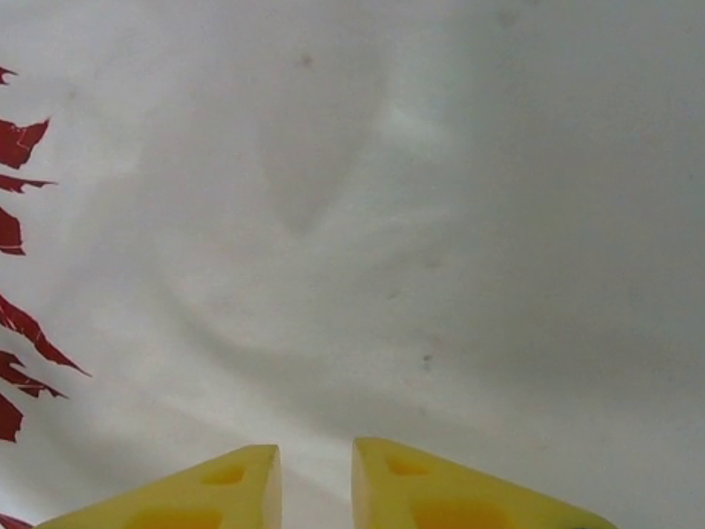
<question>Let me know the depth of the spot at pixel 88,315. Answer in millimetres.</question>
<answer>133 millimetres</answer>
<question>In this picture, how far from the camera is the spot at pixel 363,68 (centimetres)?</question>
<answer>10.6 centimetres</answer>
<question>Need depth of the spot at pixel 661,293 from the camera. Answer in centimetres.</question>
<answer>10.3 centimetres</answer>
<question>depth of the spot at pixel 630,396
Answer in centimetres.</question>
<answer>10.8 centimetres</answer>
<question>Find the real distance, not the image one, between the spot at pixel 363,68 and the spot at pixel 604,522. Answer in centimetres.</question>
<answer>7.8 centimetres</answer>
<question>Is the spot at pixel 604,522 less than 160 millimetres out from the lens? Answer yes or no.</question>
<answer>yes</answer>
